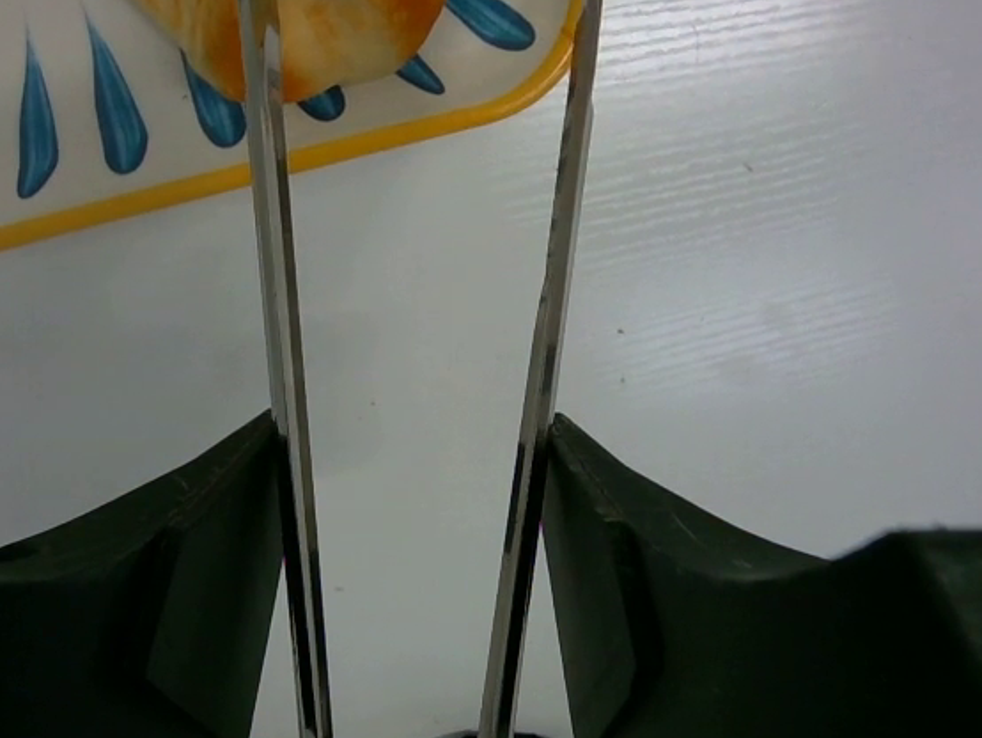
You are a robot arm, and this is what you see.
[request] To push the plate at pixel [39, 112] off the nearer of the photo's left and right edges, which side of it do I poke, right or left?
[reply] Right
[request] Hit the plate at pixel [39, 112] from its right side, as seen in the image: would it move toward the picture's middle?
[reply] No
